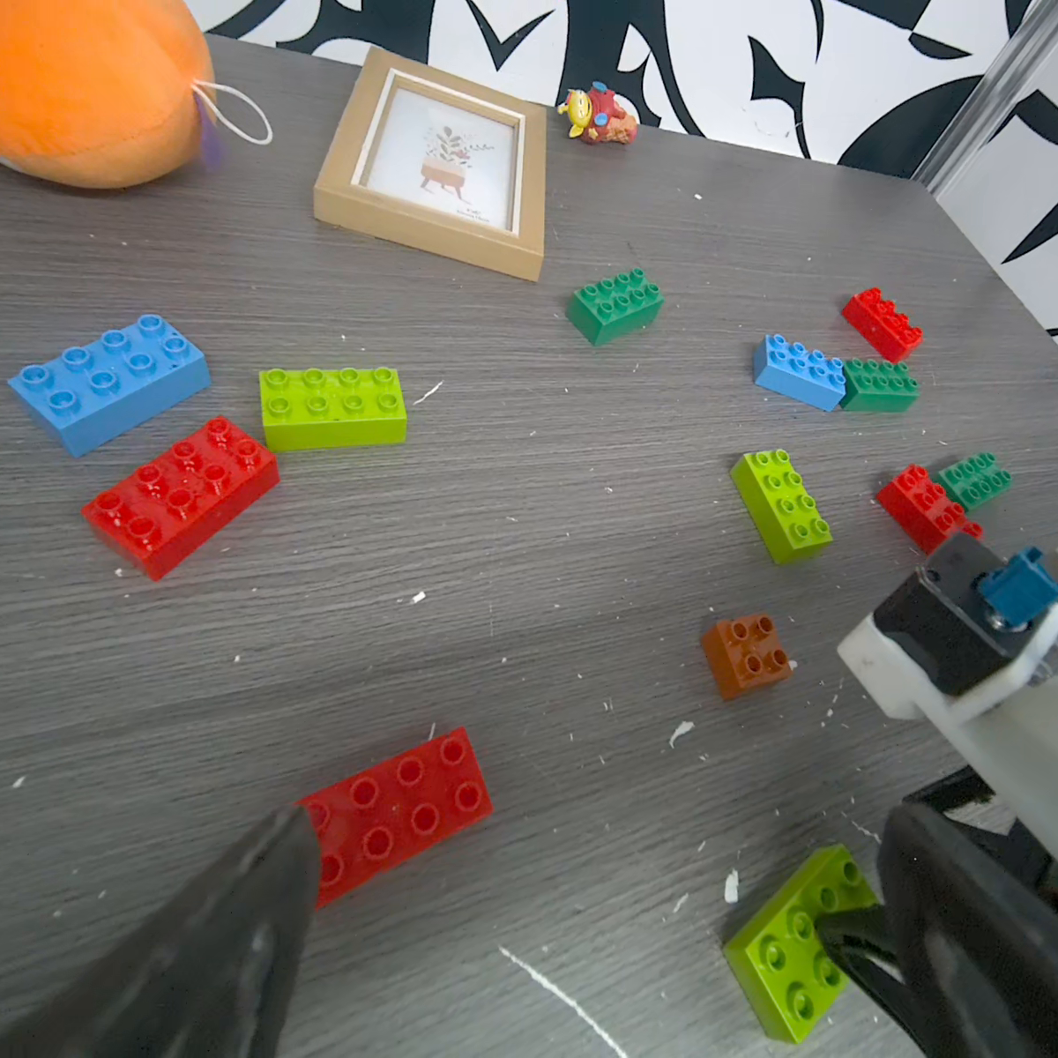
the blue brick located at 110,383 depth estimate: 0.251 m
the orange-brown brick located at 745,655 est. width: 0.036 m
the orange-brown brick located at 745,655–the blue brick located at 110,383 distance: 0.303 m
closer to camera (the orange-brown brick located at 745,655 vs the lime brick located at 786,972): The lime brick
